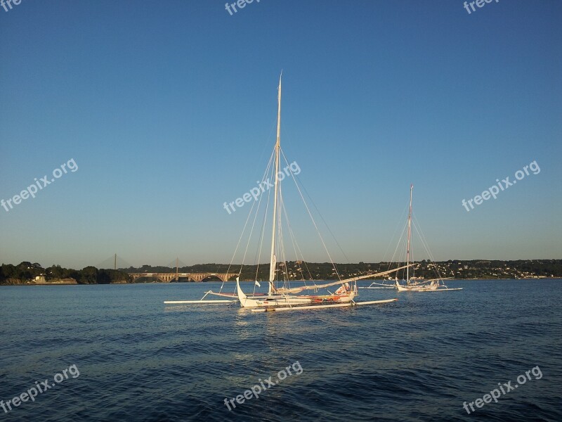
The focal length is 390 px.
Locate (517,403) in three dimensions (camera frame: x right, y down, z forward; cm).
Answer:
(1092, 888, 1794)

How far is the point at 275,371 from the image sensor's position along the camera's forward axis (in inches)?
923

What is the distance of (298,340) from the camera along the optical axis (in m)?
33.5

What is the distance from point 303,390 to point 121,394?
9.00 m

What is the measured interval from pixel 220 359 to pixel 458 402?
591 inches

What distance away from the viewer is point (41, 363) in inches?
998

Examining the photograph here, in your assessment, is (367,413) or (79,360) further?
(79,360)

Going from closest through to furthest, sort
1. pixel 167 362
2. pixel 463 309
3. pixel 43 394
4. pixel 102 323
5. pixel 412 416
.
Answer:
1. pixel 412 416
2. pixel 43 394
3. pixel 167 362
4. pixel 102 323
5. pixel 463 309

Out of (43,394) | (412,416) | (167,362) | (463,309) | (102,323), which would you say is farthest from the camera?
(463,309)

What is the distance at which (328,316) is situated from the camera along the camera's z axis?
163 feet

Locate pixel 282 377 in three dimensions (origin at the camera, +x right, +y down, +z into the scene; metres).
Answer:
(0.10, 9.38, 21.92)

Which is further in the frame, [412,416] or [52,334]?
[52,334]

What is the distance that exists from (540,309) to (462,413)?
53.2 m

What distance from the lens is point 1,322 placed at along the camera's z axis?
46.9m

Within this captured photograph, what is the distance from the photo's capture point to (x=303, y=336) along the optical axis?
3528cm

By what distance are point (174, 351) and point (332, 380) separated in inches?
527

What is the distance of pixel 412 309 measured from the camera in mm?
60938

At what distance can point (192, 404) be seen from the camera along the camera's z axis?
17.8 metres

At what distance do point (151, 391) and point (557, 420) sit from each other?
18.1 metres

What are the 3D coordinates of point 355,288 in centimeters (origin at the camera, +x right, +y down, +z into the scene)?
(1194, 1251, 6253)

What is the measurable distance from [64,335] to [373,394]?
3090cm

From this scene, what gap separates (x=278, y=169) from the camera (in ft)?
182

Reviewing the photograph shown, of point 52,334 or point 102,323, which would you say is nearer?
point 52,334
